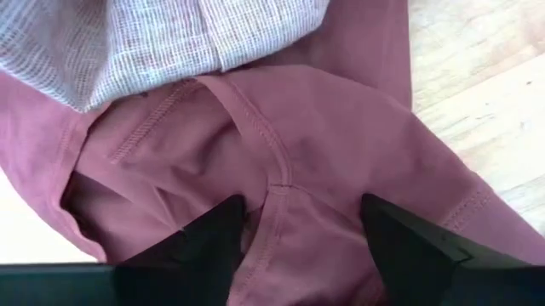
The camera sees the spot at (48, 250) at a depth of 12.9 cm.
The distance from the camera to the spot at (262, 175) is 9.6 cm.
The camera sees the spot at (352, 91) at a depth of 9.1 cm.
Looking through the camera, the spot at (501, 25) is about 10.1 cm away.
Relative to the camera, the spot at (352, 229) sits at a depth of 9.9 cm.
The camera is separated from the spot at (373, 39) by 9.4 cm.
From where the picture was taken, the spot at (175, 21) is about 7.5 cm away.
